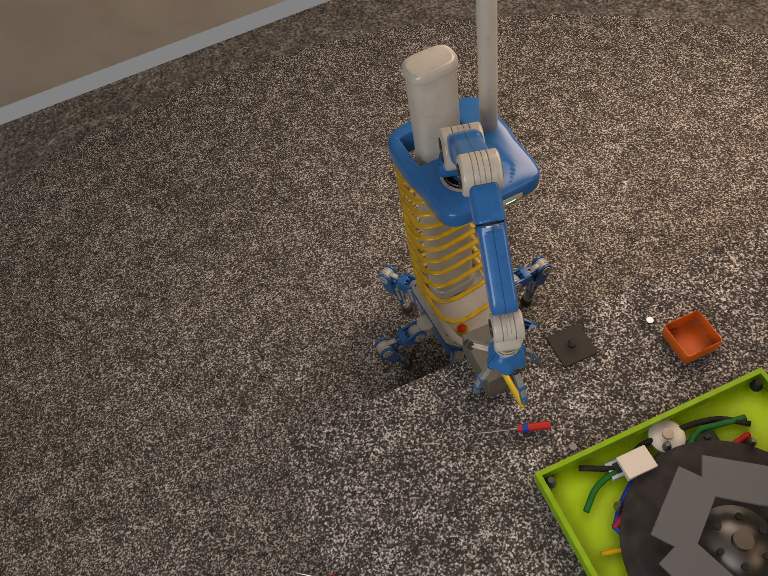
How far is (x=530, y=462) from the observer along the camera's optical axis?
1.84m

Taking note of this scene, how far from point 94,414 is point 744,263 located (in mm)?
2469

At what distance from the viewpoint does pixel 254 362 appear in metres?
2.95

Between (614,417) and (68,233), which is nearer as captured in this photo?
(614,417)

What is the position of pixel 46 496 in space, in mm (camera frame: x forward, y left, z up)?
(2751, 1309, -809)

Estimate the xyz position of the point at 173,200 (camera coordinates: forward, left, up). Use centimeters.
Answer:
(350.6, 104.0, 43.2)

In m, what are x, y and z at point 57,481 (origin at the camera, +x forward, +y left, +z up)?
(2.779, 1.279, -0.758)

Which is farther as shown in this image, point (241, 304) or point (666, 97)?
point (666, 97)

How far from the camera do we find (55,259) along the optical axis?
340.2 cm

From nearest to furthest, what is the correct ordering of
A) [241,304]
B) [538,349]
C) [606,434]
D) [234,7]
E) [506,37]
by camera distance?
[606,434], [538,349], [241,304], [506,37], [234,7]

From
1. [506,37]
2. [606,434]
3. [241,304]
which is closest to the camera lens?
[606,434]

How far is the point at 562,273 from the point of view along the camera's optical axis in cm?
297.6

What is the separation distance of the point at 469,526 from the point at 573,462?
12.09 inches

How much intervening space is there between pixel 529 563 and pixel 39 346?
2.39 meters

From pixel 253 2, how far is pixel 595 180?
232.1 cm

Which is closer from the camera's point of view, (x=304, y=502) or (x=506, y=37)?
(x=304, y=502)

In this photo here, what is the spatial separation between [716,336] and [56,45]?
12.108ft

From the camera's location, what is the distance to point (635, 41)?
12.030ft

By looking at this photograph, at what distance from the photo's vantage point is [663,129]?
3.32 metres

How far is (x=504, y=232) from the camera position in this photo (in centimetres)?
155.5

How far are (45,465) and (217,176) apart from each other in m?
1.55

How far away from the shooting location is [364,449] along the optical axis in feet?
6.30

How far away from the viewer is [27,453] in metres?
2.86
